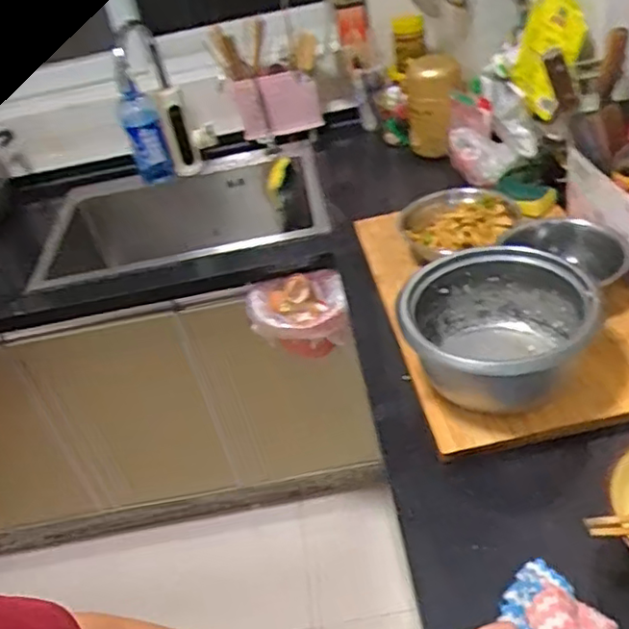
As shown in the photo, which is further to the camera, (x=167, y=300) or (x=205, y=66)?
(x=205, y=66)

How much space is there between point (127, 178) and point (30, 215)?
0.267m

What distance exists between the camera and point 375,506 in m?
1.495

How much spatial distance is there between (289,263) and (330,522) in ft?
2.284

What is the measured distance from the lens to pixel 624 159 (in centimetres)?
90.2

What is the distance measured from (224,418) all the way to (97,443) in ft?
1.006

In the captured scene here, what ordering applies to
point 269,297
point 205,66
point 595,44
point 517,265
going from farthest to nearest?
1. point 205,66
2. point 269,297
3. point 595,44
4. point 517,265

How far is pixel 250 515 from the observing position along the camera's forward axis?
1.583m

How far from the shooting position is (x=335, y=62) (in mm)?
1493

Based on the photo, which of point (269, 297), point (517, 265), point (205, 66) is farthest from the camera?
point (205, 66)

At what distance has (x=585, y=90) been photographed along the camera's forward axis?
0.992 meters

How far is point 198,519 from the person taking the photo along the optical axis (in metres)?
1.603

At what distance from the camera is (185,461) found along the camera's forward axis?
5.055ft

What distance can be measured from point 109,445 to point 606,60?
1.281 m

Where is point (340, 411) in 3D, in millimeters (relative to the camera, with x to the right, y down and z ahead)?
(61, 222, 1492)

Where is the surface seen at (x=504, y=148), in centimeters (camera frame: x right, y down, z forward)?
(32.8, -28.7, 112.1)

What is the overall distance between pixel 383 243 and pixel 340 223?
473mm

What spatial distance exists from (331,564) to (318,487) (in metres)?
0.176

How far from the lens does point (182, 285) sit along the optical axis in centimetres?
115.7

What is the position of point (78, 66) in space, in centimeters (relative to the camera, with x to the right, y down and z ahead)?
(-59.4, -62.3, 163.1)

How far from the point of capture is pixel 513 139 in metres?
1.107

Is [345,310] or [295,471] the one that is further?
[295,471]
